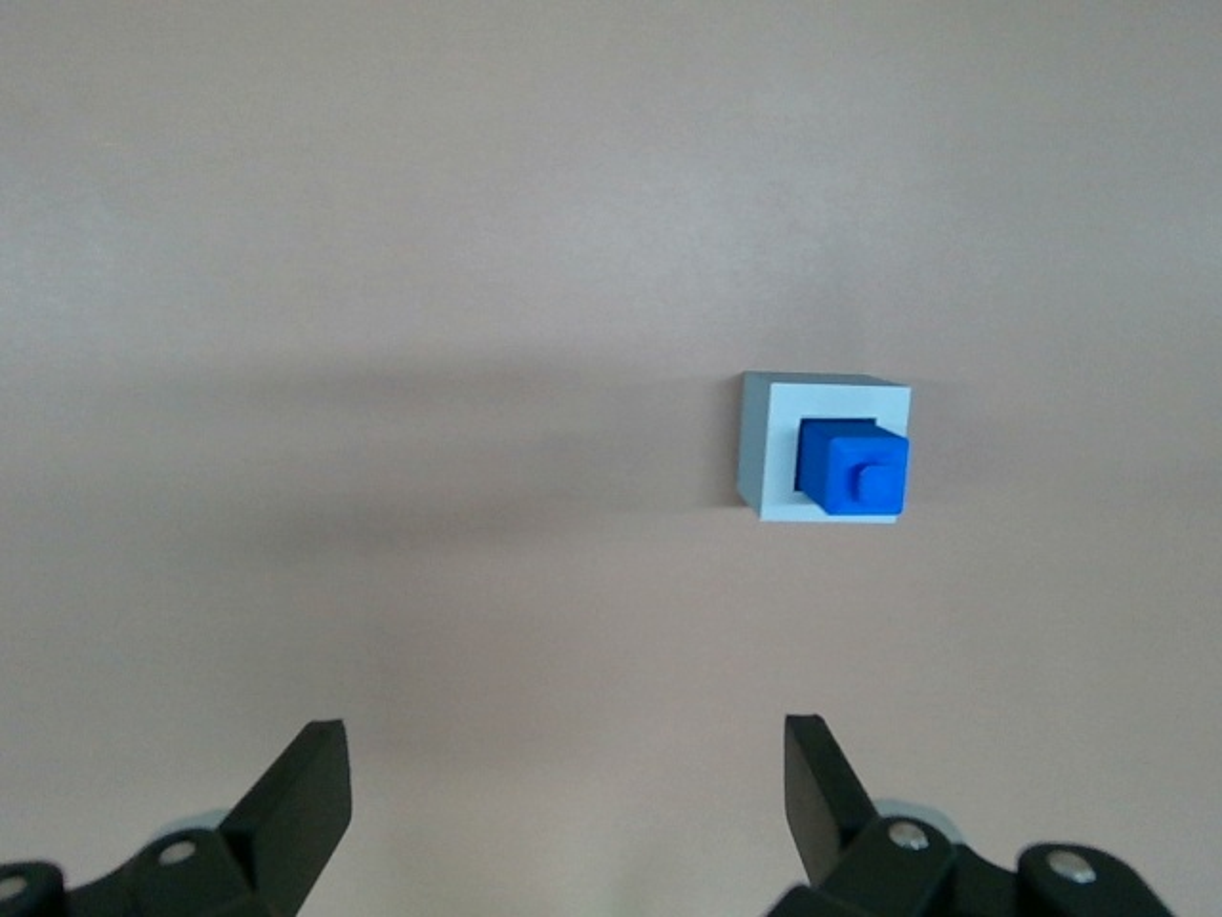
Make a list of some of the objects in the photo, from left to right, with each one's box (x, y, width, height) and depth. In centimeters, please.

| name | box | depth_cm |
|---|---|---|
| light blue block | [737, 373, 174, 150] | 46.9 |
| blue block | [796, 418, 113, 98] | 42.7 |

